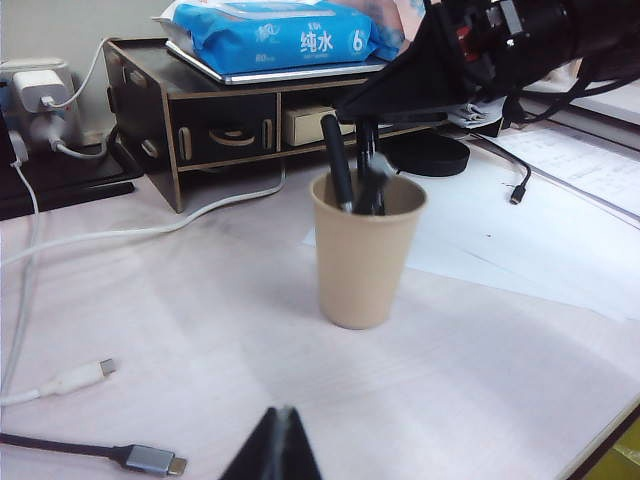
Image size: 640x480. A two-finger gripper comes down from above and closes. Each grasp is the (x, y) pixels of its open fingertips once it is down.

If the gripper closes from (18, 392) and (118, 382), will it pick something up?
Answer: No

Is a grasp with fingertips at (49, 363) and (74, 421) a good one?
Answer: Yes

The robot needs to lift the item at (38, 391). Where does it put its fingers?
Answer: [[64, 367], [79, 407]]

